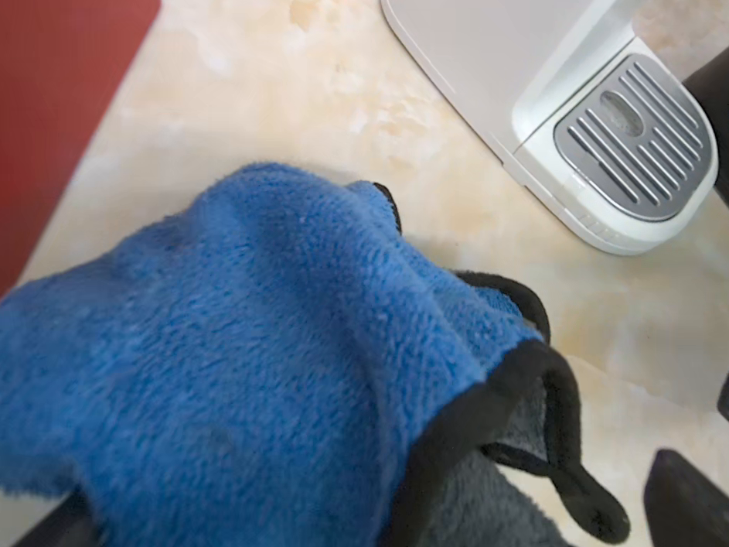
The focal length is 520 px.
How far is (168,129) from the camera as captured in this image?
218 mm

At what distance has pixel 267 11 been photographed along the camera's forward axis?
24.6 centimetres

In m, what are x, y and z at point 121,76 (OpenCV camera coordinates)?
(-0.101, -0.077, 0.215)

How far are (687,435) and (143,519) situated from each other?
235mm

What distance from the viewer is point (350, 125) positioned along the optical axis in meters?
0.240

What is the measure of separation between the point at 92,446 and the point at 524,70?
19.9 centimetres

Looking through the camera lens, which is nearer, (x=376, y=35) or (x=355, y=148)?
(x=355, y=148)

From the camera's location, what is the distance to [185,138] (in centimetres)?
21.8

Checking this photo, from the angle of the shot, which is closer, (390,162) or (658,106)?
(390,162)

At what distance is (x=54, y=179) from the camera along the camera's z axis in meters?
0.191

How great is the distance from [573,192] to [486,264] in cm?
5.2

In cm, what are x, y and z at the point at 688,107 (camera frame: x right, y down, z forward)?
(18.2, -8.7, 26.9)

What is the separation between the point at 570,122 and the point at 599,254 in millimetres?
63

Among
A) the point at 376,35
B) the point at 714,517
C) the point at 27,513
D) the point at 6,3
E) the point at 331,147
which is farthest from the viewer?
the point at 376,35

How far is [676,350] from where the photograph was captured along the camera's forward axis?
25.0 cm

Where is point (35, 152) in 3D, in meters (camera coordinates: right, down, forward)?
(-0.107, -0.038, 0.173)

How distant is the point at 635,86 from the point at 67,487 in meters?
0.289

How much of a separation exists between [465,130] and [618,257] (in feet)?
0.320

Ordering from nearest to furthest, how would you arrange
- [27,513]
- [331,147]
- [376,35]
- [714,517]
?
1. [714,517]
2. [27,513]
3. [331,147]
4. [376,35]

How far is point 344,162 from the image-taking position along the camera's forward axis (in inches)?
9.18

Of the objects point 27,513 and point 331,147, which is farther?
point 331,147

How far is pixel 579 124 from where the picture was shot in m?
0.247

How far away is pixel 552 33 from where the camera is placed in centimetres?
19.4
